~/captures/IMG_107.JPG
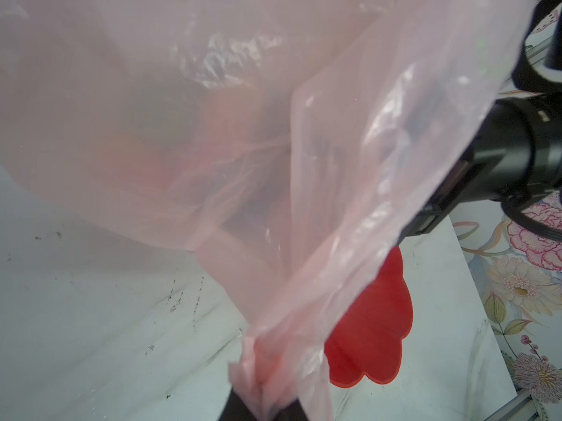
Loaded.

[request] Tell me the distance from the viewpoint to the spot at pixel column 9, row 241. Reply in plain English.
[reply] 16.9 cm, roughly.
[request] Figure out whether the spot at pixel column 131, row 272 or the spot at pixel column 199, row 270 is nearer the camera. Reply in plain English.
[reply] The spot at pixel column 131, row 272 sits closer.
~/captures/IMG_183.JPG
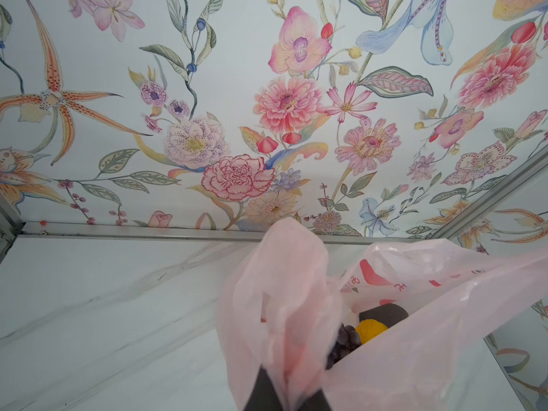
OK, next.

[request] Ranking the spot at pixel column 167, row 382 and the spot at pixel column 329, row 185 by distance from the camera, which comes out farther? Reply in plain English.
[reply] The spot at pixel column 329, row 185 is the farther one.
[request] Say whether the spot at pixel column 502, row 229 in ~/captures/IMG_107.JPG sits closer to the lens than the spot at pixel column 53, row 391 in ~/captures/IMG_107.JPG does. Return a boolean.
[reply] false
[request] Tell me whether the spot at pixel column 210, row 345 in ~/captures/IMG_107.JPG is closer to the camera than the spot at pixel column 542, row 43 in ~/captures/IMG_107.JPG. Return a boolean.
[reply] true
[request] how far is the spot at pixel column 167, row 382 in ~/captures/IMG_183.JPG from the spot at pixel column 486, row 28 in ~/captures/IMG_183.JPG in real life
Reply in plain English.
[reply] 76.4 cm or so.
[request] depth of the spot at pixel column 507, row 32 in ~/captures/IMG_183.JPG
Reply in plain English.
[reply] Estimated at 35.7 cm.
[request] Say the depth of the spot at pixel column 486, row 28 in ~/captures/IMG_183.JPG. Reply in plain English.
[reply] 35.1 cm, roughly.
